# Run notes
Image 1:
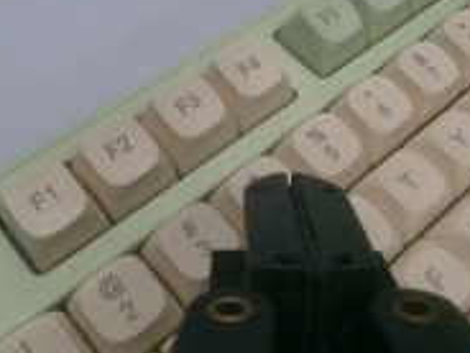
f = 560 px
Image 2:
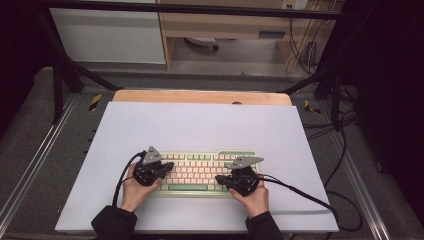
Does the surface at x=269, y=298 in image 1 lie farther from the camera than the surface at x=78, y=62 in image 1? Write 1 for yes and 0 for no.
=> 0
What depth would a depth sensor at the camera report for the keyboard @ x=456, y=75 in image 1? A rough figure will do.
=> approximately 14 centimeters
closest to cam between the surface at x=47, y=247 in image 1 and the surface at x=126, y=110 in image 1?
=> the surface at x=47, y=247 in image 1
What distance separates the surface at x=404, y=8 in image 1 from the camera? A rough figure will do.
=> approximately 16 centimeters
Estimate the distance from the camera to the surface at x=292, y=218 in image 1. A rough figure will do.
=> approximately 9 centimeters
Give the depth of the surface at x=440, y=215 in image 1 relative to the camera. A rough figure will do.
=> approximately 13 centimeters
